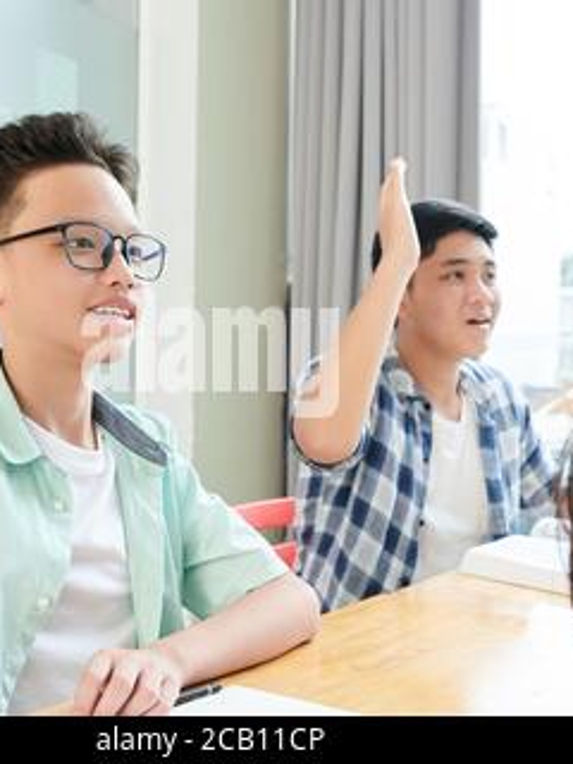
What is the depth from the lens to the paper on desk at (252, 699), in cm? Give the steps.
Opposite edges: (171, 711), (356, 714)
Real size parallel to the image plane ≈ 16.5 cm
Size in pixels = sqrt((356 - 171)^2 + (714 - 711)^2) = 185 px
Focal length ≈ 990 px
Depth = focal length * real size / size in pixels = 990 * 16.5 / 185 = 88.3 cm
